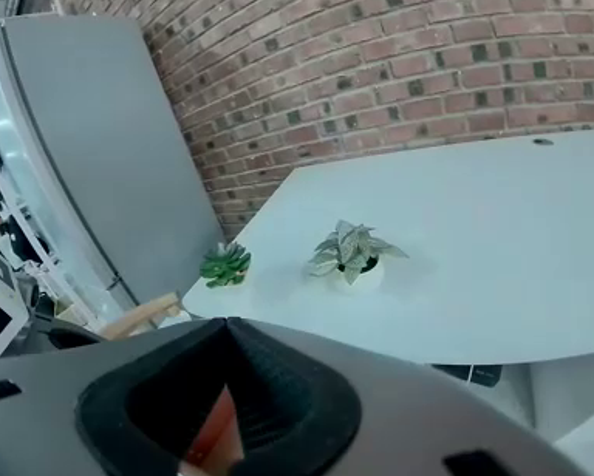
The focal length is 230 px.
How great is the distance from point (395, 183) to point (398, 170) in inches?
2.96

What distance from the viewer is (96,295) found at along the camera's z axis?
2.040 ft

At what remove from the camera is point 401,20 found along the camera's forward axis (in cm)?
46.9

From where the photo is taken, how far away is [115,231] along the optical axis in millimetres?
543

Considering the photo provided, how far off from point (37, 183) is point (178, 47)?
698 mm

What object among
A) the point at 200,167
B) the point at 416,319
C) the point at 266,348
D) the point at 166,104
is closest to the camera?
the point at 266,348

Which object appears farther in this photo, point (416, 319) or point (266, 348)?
point (416, 319)

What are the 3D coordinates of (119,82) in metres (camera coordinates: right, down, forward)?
(-0.547, -0.505, 0.504)

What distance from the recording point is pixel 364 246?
25.1 centimetres

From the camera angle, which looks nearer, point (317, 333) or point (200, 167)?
point (317, 333)

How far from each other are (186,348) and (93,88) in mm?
800

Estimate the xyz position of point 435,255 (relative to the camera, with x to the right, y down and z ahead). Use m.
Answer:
(0.191, 0.027, 0.322)

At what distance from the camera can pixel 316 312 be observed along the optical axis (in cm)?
29.4

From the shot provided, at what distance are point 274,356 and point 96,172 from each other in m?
0.707

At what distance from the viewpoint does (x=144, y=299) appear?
647 mm

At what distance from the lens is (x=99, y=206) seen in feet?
1.617

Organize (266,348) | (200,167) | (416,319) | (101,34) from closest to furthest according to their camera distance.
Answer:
(266,348) → (416,319) → (101,34) → (200,167)

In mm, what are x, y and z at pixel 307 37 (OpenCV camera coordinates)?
(66, -567, 546)

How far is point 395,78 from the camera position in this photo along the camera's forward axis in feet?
1.858

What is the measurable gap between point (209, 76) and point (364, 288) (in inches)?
32.82

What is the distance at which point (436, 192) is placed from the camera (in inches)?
17.88

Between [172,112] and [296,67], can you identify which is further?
[172,112]

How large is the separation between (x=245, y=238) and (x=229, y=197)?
56.3cm
